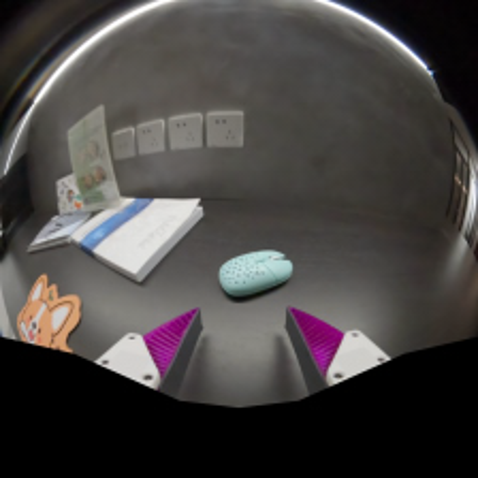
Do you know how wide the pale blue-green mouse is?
~5.2 centimeters.
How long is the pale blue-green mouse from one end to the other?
~10.1 centimeters.
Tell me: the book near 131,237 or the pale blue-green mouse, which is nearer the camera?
The pale blue-green mouse.
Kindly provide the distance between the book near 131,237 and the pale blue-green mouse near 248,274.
~23.5 centimeters.
